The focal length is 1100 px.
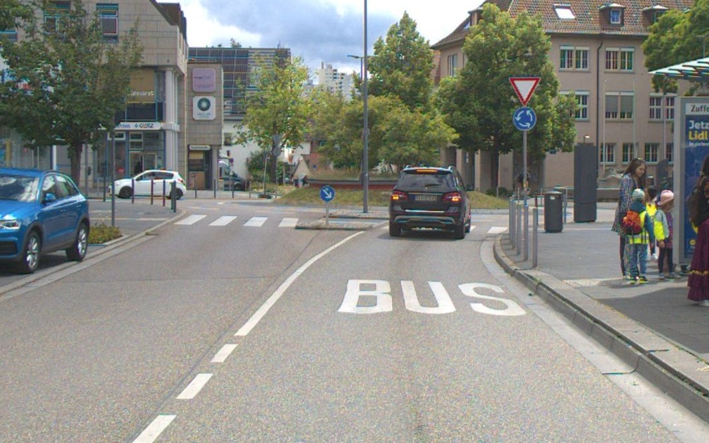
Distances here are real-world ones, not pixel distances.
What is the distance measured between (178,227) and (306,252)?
9.01 m

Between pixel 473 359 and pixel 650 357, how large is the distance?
5.04ft

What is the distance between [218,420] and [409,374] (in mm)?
2145

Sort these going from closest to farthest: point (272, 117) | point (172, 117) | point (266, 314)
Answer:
point (266, 314) < point (172, 117) < point (272, 117)

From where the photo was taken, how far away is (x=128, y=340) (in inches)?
416

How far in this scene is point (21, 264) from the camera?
57.9 ft

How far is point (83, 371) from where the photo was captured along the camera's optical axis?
8912mm

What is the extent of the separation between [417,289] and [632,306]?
414 centimetres

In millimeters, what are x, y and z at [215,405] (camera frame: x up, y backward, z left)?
(-1184, -7481, 937)

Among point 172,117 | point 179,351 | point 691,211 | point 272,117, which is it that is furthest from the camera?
point 272,117

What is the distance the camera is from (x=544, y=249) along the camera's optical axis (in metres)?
22.1

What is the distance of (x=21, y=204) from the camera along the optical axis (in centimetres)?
1780

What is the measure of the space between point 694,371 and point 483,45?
64742 mm

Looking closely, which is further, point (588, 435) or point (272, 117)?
point (272, 117)

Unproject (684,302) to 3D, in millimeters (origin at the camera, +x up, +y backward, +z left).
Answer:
(-859, -12084, -3651)

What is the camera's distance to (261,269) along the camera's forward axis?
18359mm

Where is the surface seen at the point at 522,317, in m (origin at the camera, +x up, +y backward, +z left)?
(-1.05, -12.52, -1.92)

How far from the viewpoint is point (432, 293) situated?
1493cm

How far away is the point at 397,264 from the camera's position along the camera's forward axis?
19.7m

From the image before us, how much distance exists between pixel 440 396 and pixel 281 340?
9.54 ft

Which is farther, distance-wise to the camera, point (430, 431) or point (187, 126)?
point (187, 126)

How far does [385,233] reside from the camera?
94.5 feet

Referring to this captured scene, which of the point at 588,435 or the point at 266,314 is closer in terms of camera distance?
the point at 588,435
